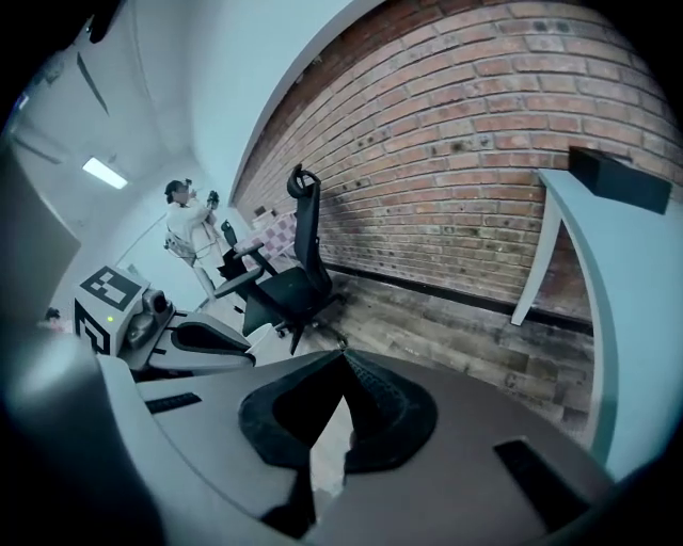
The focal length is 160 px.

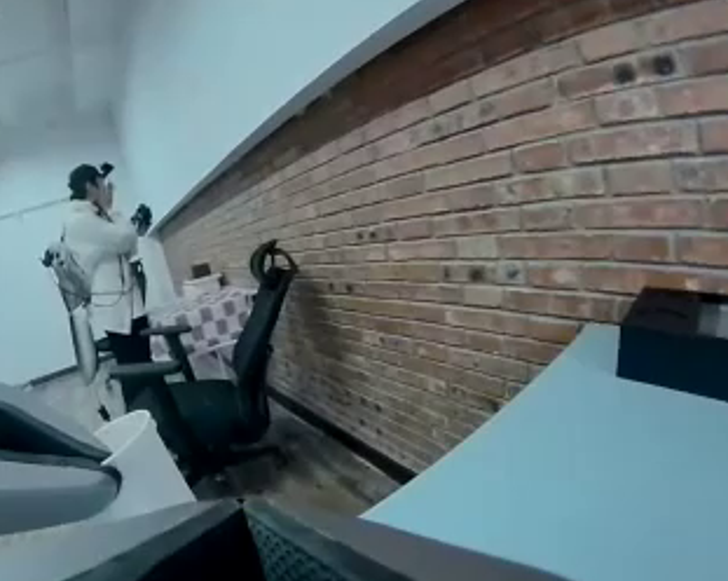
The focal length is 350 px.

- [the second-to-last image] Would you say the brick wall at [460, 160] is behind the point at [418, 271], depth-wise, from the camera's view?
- No.
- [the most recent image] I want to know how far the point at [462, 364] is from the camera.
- From where the picture was taken, the point at [462, 364] is about 40.2 inches away.
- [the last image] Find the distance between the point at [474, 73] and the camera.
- The point at [474, 73] is at a depth of 30.0 inches.
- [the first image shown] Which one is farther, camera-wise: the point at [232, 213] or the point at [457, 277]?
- Of the point at [232, 213] and the point at [457, 277], the more distant from the viewpoint is the point at [232, 213].
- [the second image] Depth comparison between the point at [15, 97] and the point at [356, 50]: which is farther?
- Of the point at [15, 97] and the point at [356, 50], the more distant from the viewpoint is the point at [15, 97].
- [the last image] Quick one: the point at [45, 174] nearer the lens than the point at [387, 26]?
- No.
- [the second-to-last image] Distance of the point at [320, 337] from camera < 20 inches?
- No.
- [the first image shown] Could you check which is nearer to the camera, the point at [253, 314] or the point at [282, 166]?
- Of the two, the point at [253, 314] and the point at [282, 166], the one nearest the camera is the point at [253, 314].
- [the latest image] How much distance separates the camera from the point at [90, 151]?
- The camera depth at the point at [90, 151] is 130.0 inches.
